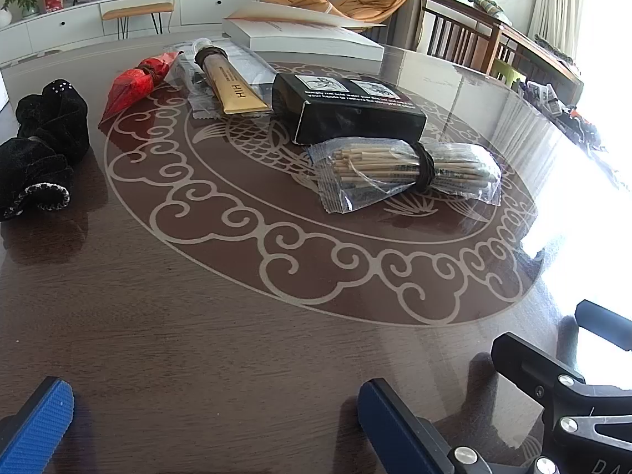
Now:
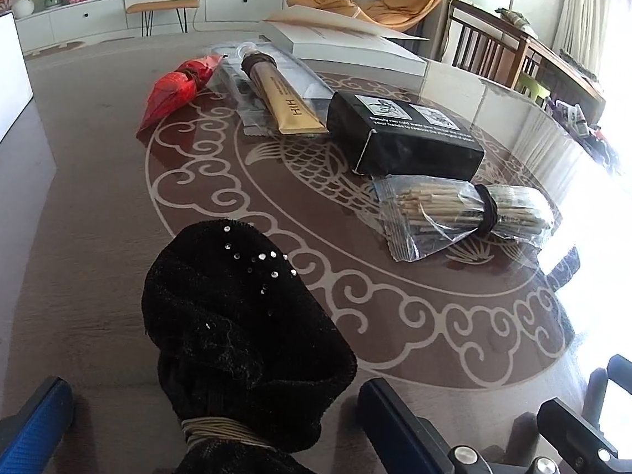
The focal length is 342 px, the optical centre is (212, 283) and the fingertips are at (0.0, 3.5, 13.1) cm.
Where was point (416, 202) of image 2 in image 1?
[346, 160]
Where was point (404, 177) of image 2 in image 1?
[335, 140]
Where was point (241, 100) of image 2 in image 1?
[193, 89]
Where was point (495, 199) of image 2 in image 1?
[431, 154]
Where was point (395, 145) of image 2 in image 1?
[336, 118]
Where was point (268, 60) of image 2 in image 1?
[219, 52]
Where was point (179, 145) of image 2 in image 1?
[135, 132]
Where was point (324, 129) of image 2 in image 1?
[268, 108]
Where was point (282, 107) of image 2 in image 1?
[228, 92]
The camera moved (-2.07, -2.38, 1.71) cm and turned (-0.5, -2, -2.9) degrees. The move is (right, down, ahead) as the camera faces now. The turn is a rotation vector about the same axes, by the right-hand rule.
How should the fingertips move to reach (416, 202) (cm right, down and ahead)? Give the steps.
In image 1: (346, 160)
Lens distortion: too large to triangulate
Depth by eye ≈ 14.7 cm
Right of the camera ≈ 10.3 cm
Down from the camera ≈ -4.1 cm
Offset = (right, down, depth) − fingertips = (10.3, -4.1, 14.7) − (0.0, 3.5, 13.1) = (10.3, -7.6, 1.6) cm
Between the fingers? no
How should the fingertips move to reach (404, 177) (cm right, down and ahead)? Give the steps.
In image 1: (335, 140)
Lens distortion: too large to triangulate
Depth by eye ≈ 15.5 cm
Right of the camera ≈ 10.2 cm
Down from the camera ≈ -5.7 cm
Offset = (right, down, depth) − fingertips = (10.2, -5.7, 15.5) − (0.0, 3.5, 13.1) = (10.2, -9.2, 2.4) cm
Between the fingers? no
